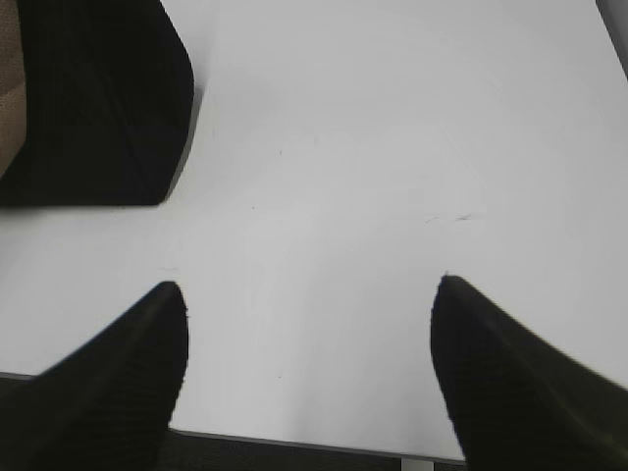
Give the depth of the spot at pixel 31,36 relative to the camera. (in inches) Maybe 11 in.
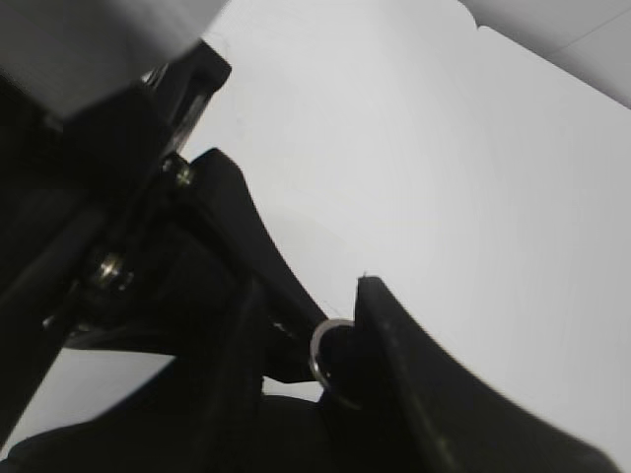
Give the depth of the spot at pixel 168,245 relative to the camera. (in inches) Maybe 5 in.
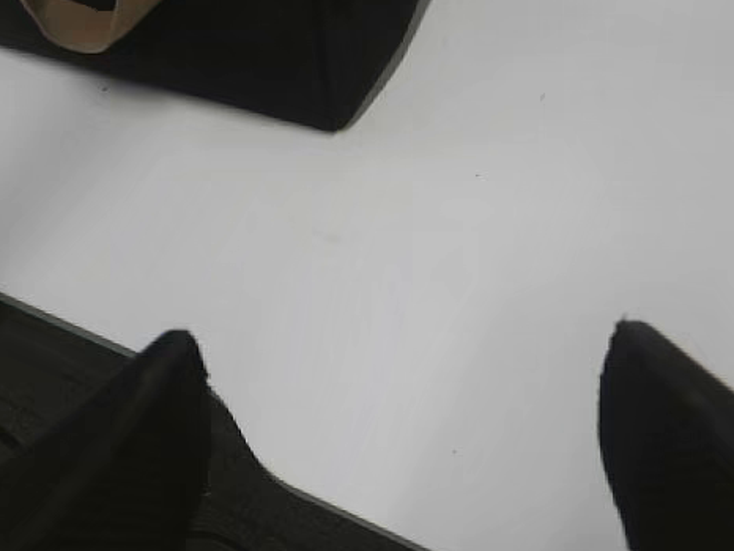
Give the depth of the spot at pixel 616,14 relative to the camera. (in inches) Maybe 17 in.
